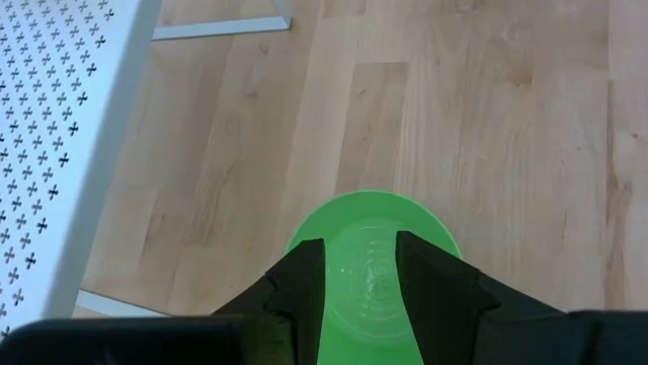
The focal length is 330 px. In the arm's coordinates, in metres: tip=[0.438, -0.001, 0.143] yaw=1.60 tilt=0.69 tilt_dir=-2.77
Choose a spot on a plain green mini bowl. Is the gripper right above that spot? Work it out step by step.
Plain green mini bowl: at (372, 252)
Where the gripper would land: (395, 267)
Offset right in the picture ≈ -0.016 m
Offset up in the picture ≈ 0.010 m
Picture right, in the arm's axes = (cos(yaw), sin(yaw)) = (cos(1.60), sin(1.60)) = (-0.029, 1.000)
Picture up, in the arm's axes = (-sin(yaw), cos(yaw)) = (-1.000, -0.029)
Move = offset right × picture right + offset up × picture up = -0.016 × (-0.029, 1.000) + 0.010 × (-1.000, -0.029) = (-0.010, -0.016) m
Target = tip + move = (0.438, -0.001) + (-0.010, -0.016) = (0.428, -0.017) m
Distance to move = √((-0.010)² + (-0.016)²) = 0.019 m
Lined up (within 0.02 m)? 0.019 < 0.02, so yes
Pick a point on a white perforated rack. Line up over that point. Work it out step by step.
White perforated rack: at (61, 132)
Where the gripper would land: (395, 267)
Offset right in the picture ≈ -0.147 m
Offset up in the picture ≈ 0.060 m
Picture right, in the arm's axes = (cos(yaw), sin(yaw)) = (cos(1.60), sin(1.60)) = (-0.029, 1.000)
Picture up, in the arm's axes = (-sin(yaw), cos(yaw)) = (-1.000, -0.029)
Move = offset right × picture right + offset up × picture up = -0.147 × (-0.029, 1.000) + 0.060 × (-1.000, -0.029) = (-0.056, -0.149) m
Target = tip + move = (0.438, -0.001) + (-0.056, -0.149) = (0.382, -0.150) m
Distance to move = √((-0.056)² + (-0.149)²) = 0.159 m
Lined up before moving (within 0.02 m)? 0.159 ≥ 0.02, so no
